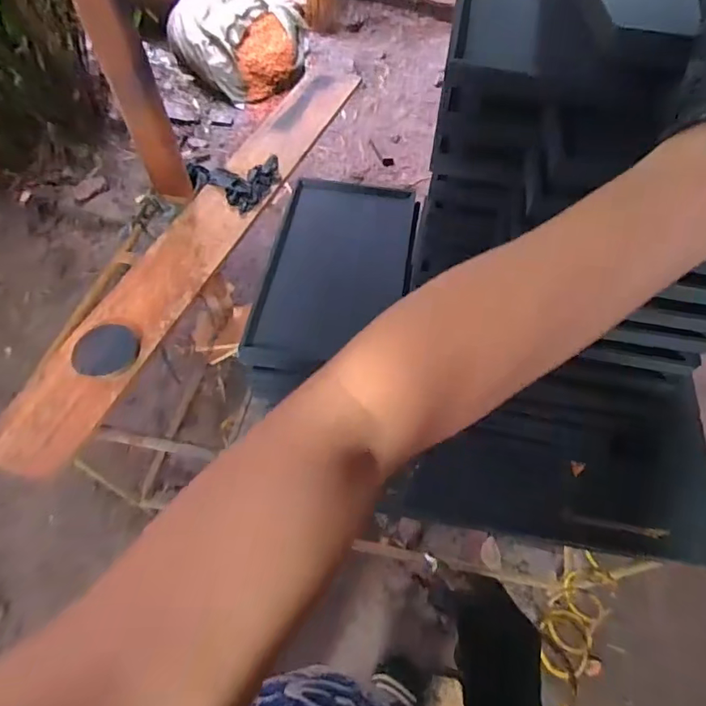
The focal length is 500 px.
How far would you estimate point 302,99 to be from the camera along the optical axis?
1.365 metres

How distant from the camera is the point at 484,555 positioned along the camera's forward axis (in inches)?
61.63

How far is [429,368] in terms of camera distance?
26.6cm

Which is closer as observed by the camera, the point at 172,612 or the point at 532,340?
the point at 172,612

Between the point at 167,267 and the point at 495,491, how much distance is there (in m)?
0.783

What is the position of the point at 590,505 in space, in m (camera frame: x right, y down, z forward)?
(0.385, 0.239, 0.800)

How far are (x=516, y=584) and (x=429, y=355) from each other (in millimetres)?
1549

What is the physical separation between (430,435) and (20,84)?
2.623m

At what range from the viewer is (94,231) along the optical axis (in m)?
2.355

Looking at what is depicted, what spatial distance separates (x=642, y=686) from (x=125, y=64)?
1908 millimetres

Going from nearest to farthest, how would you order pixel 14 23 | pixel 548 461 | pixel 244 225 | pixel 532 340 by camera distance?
pixel 532 340 < pixel 548 461 < pixel 244 225 < pixel 14 23

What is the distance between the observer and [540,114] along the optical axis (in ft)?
1.243

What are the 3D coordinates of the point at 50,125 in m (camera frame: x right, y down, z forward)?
(-1.407, -1.092, 2.402)

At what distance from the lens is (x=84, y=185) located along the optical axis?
8.075 feet

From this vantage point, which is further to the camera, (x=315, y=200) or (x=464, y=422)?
(x=315, y=200)

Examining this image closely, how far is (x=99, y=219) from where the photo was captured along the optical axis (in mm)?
2367

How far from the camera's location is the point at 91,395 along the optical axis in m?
0.970

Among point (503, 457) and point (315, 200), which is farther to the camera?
point (315, 200)

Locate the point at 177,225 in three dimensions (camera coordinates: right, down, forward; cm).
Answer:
(-39.0, -29.9, 115.7)

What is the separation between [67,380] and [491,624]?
84.7 centimetres

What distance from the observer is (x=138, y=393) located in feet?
6.127

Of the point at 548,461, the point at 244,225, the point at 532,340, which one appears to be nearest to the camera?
the point at 532,340

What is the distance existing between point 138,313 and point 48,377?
0.593ft
